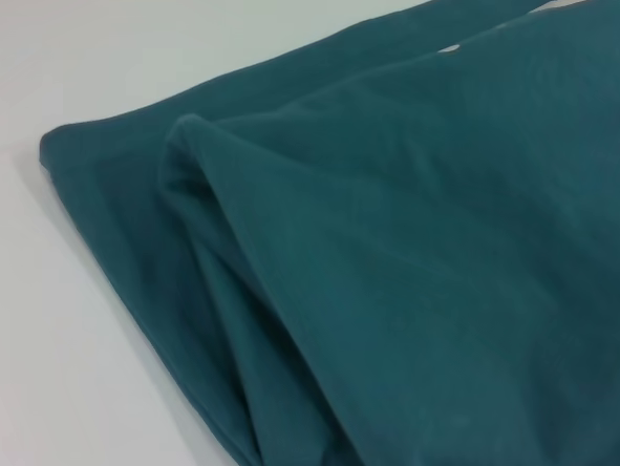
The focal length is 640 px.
Prompt: How far away from the viewer does the blue shirt at <415, 253> sit?
Response: 25.9 cm

Prompt: How far away from the viewer does pixel <147, 384> sit?
Response: 22.1 cm

Prompt: How far away from the viewer does pixel <613, 210> sit?
Response: 27.5 cm

Prompt: How far away from the viewer does pixel <482, 309> sit?
Response: 24.6 cm

Prompt: How far away from the viewer does pixel <183, 16> sit?
Response: 35.2 cm

Prompt: How far away from the viewer does pixel <108, 246> sit?
Response: 25.5 cm

